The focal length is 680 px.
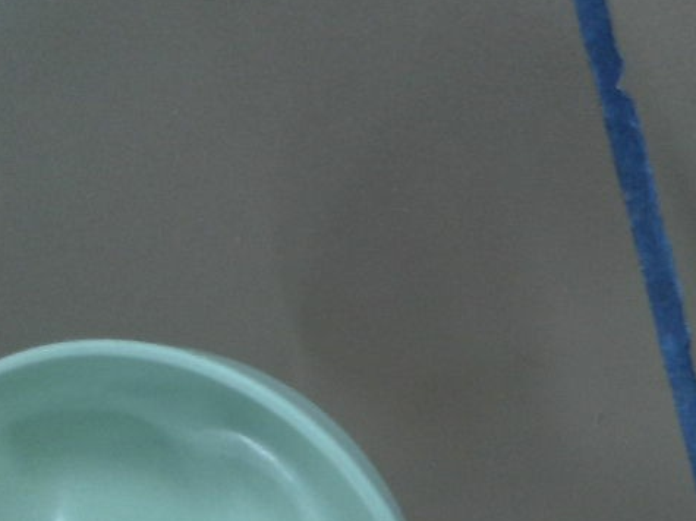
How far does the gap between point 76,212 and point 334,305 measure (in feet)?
0.341

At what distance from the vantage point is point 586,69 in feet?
0.686

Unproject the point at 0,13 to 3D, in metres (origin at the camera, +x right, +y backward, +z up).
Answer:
(-0.128, -0.255, 0.091)

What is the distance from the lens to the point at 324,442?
0.581 feet

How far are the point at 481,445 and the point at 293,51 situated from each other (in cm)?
14.8

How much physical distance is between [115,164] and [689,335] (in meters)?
0.205

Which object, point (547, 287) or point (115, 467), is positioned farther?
point (547, 287)

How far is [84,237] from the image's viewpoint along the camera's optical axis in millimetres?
256

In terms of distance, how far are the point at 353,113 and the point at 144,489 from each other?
0.135m

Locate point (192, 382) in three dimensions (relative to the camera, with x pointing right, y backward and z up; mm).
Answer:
(-43, -189, -34)

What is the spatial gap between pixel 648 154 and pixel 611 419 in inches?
3.37

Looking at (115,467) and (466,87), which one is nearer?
(115,467)

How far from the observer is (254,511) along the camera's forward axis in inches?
7.79

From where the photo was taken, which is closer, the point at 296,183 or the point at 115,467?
the point at 115,467

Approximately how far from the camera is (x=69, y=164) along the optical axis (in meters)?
0.255

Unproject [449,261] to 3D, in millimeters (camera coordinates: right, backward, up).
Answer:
(34, -225, 0)

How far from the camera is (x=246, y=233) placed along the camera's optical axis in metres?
0.241

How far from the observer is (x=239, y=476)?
197 millimetres

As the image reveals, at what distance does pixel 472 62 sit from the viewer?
217mm

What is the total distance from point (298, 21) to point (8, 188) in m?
0.128

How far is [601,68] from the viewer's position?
20.8cm
